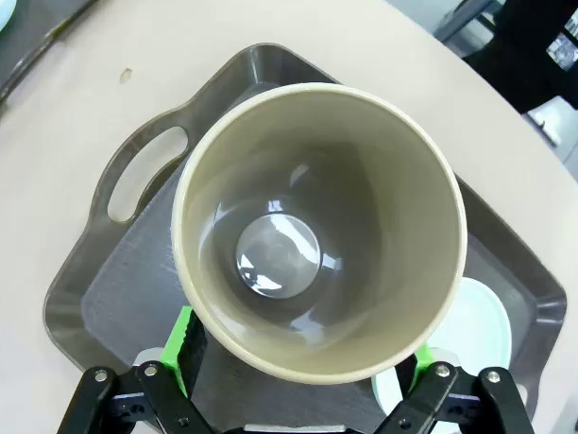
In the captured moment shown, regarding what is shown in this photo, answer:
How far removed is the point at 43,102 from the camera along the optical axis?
9.82 inches

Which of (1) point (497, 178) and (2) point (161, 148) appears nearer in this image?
(2) point (161, 148)

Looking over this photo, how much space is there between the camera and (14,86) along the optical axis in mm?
246

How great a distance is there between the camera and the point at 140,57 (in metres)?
0.267

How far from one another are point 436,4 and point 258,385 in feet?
5.569

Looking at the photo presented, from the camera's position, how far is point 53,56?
0.844ft

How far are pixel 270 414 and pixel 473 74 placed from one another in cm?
38.1

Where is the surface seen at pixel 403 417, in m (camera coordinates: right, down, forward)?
(0.029, 0.050, 0.072)

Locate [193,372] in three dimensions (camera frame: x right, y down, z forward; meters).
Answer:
(-0.035, 0.056, 0.112)

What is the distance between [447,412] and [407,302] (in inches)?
1.57

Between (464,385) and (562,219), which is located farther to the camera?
(562,219)

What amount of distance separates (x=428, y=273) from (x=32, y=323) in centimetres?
29.1

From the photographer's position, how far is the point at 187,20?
0.915 feet

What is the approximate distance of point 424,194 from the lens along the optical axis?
0.109 m

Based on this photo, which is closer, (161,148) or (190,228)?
(190,228)

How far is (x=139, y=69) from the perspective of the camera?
0.265 meters

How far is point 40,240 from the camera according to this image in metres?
0.231
